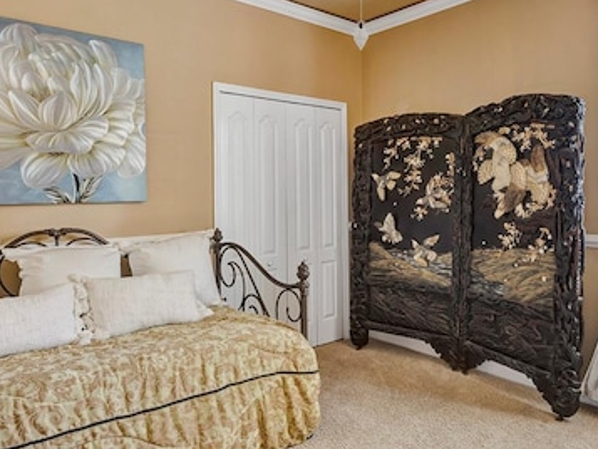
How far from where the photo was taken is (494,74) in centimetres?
346

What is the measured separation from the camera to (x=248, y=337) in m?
2.58

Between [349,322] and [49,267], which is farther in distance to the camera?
[349,322]

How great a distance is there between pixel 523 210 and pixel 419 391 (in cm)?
136

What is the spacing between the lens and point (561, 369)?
107 inches

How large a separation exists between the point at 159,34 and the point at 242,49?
2.12ft

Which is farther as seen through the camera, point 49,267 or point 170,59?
point 170,59

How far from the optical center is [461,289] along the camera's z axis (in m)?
3.28

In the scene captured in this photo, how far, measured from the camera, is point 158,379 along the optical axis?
7.39 feet

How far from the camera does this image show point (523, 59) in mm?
3272

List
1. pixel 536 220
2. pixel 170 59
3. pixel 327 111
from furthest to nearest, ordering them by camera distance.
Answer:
pixel 327 111 → pixel 170 59 → pixel 536 220

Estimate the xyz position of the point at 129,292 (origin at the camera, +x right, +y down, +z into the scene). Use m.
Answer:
(-0.86, 0.34, 2.63)

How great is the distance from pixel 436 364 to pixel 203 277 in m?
1.90

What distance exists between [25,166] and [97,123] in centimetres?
47

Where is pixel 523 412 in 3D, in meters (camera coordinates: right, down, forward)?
(1.34, 1.11, 2.90)

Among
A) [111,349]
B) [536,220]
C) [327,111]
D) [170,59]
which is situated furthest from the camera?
[327,111]

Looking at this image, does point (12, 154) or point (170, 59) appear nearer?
point (12, 154)

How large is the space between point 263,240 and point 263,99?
1.12 meters

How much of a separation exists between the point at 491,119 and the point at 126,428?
263 centimetres

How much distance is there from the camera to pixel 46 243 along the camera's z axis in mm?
3042

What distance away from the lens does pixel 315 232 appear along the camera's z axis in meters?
4.29

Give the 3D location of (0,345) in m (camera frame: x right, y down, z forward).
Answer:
(-1.28, 0.52, 2.27)

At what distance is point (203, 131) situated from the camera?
3.61 meters
